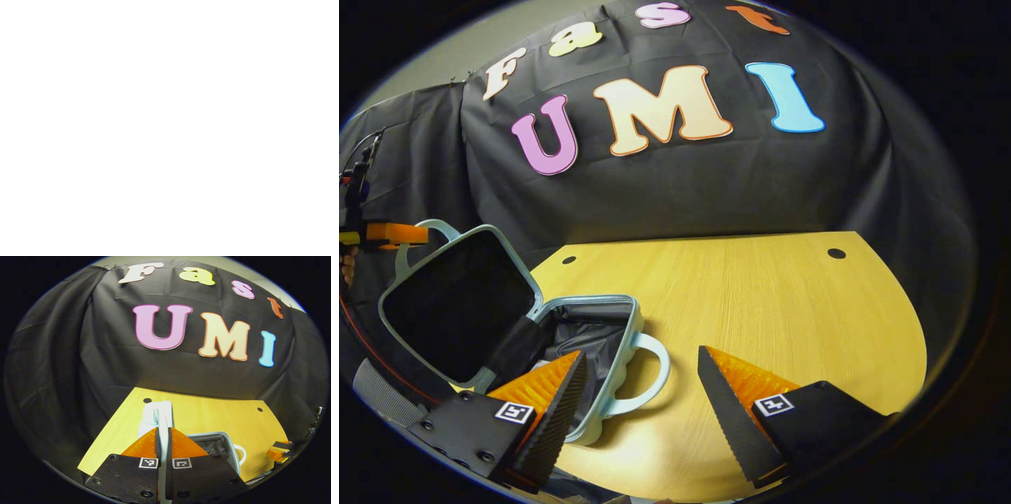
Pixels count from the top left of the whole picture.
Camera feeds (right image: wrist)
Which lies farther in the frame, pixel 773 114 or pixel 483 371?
pixel 773 114

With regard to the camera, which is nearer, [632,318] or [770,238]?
[632,318]

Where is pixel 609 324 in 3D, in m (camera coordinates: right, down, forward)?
(-0.122, 0.157, 0.398)

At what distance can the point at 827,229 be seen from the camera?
65.7 cm

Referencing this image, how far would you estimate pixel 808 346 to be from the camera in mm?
314

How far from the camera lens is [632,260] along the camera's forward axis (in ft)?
2.184

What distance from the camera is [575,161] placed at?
2.082ft

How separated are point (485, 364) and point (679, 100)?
85.5cm

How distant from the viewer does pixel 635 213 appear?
0.716 meters

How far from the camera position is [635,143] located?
1.964 feet

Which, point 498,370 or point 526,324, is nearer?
point 498,370

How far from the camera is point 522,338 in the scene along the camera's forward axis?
315mm

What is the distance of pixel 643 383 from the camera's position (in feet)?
0.983

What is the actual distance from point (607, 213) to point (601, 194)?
7.9 cm

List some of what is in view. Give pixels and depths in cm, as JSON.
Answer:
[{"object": "suitcase", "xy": [604, 329], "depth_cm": 39.3}]

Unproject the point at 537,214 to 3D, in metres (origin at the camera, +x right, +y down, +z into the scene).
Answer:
(-0.531, -0.173, 0.749)

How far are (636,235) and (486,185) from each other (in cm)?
75.0

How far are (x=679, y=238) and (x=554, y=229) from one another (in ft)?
1.584
